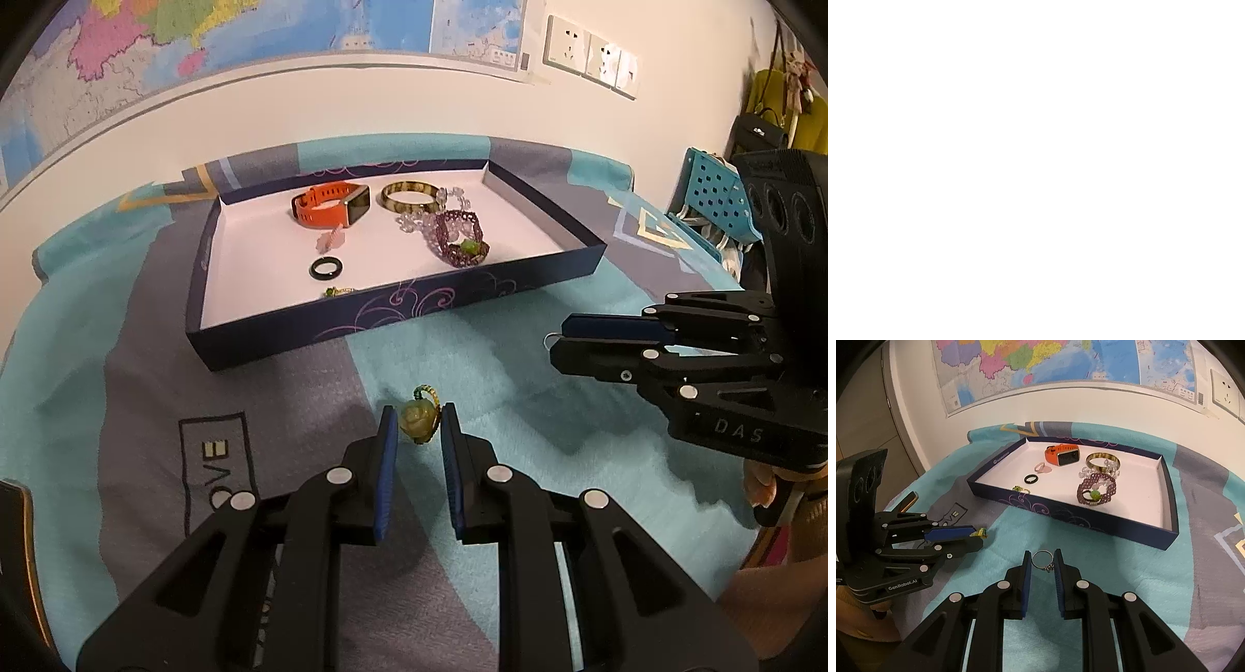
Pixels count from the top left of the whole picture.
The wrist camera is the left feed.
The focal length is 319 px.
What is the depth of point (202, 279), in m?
0.166
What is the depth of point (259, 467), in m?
0.122
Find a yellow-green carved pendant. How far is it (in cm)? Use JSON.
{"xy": [416, 419], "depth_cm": 12.4}
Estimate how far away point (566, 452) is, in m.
0.138
